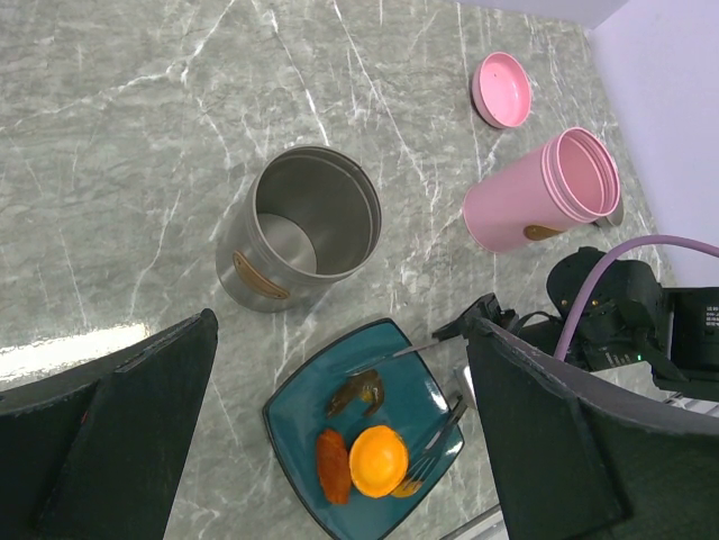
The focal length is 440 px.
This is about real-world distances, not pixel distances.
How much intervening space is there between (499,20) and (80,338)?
0.78 metres

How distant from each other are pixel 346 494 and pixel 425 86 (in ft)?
1.75

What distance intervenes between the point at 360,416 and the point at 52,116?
0.41 metres

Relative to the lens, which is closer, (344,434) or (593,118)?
(344,434)

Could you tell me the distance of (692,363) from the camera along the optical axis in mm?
327

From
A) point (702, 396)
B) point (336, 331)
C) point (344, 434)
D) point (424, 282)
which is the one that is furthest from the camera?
point (424, 282)

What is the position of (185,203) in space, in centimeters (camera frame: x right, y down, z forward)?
(-17.2, -6.9, 43.7)

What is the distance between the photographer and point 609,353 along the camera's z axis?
1.210ft

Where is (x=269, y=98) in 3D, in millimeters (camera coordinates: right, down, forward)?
(-103, -202, 508)

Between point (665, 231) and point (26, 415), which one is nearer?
point (26, 415)

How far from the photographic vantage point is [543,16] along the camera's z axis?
0.81m

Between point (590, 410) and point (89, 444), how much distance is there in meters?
0.09

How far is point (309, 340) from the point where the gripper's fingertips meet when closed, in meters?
0.32

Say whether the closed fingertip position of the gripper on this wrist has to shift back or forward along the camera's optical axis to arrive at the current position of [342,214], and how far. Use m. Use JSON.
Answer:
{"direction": "forward", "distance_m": 0.245}

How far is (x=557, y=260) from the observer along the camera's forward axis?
0.66 meters

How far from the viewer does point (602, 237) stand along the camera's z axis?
2.392ft

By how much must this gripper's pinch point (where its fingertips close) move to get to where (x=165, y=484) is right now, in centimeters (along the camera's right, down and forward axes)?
(-4.4, 3.7, -3.7)

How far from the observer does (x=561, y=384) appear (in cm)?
8.8

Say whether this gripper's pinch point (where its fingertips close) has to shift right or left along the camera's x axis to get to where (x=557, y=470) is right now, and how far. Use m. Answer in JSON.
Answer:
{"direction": "right", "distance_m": 0.043}

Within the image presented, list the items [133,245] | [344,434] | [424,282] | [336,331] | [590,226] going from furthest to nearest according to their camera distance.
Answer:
1. [590,226]
2. [424,282]
3. [336,331]
4. [344,434]
5. [133,245]

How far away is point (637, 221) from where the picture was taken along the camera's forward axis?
78.8cm

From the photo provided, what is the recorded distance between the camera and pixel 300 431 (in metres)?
0.42

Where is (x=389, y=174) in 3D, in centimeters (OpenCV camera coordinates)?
(4.0, -12.4, 55.8)

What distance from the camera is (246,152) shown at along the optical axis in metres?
0.48

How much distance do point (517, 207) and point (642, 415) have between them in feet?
1.59

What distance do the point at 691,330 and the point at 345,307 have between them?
12.24 inches

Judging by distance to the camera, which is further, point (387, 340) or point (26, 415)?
point (387, 340)
